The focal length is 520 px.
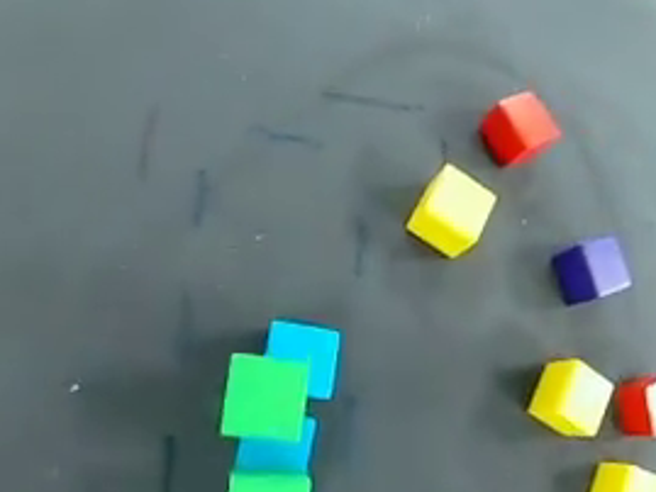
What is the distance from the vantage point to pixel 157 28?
0.939 ft

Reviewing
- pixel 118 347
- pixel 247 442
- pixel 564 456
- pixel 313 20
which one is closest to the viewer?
pixel 247 442

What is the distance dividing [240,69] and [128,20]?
0.270 ft

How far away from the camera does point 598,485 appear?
0.24m

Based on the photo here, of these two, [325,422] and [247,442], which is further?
[325,422]

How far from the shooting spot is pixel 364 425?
0.786 feet

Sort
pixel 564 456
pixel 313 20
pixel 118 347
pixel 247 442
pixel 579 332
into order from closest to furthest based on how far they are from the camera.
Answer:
pixel 247 442 < pixel 118 347 < pixel 564 456 < pixel 579 332 < pixel 313 20

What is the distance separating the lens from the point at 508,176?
0.29 meters

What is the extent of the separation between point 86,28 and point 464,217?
0.25 m

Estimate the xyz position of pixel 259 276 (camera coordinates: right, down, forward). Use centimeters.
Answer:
(-3.4, 1.5, 25.2)

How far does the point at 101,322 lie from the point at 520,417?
8.86 inches

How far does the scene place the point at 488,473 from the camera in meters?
0.24

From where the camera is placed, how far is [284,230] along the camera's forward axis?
26.1 cm

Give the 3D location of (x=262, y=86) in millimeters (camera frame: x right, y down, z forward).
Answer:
(-35, -92, 284)

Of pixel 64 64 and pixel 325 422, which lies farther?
pixel 64 64

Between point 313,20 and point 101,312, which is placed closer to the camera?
point 101,312

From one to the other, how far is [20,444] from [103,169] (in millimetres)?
150

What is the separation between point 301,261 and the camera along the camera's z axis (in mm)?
257

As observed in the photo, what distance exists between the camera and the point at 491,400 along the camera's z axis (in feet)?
0.83

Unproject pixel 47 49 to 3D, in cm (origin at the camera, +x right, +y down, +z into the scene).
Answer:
(-16.6, -13.2, 27.1)

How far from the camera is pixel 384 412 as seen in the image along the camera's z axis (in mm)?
243

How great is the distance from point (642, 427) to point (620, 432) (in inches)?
0.85

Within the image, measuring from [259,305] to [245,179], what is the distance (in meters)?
0.07
